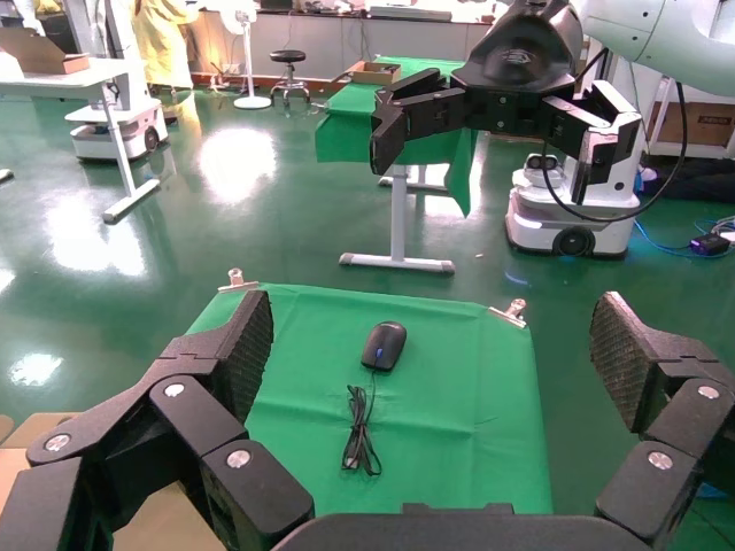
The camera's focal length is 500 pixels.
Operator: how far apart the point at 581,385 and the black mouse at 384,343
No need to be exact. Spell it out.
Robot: four feet
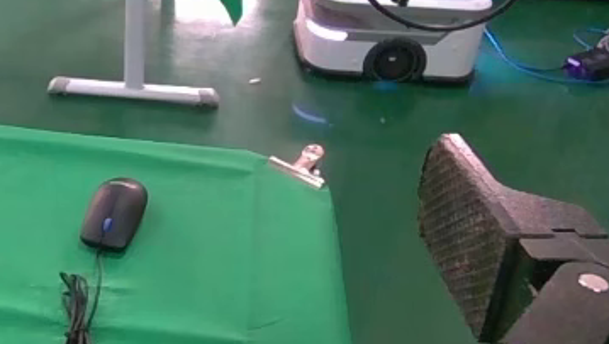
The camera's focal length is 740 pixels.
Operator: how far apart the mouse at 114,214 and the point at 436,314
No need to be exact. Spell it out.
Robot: four feet
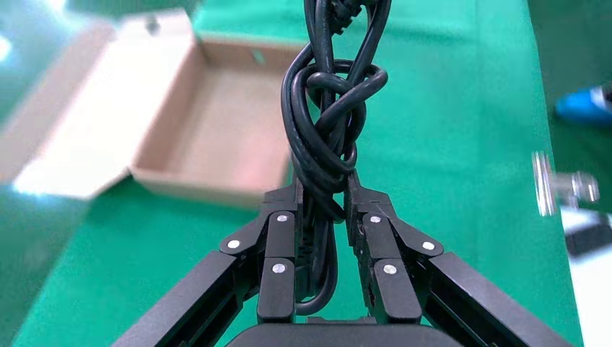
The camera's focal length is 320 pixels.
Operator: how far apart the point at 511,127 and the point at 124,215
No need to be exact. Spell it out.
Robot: two feet
